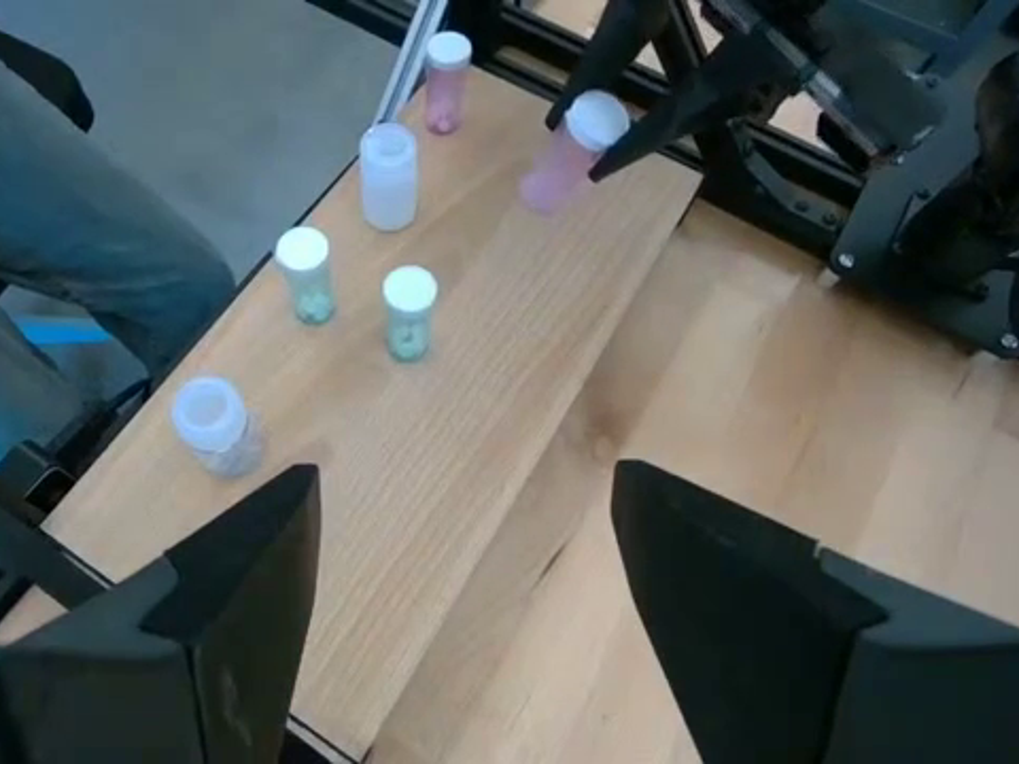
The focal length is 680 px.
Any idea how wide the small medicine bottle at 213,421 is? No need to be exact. About 3 cm.
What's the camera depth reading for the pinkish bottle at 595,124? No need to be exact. About 28 cm.
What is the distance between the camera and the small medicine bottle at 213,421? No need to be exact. About 31 cm.
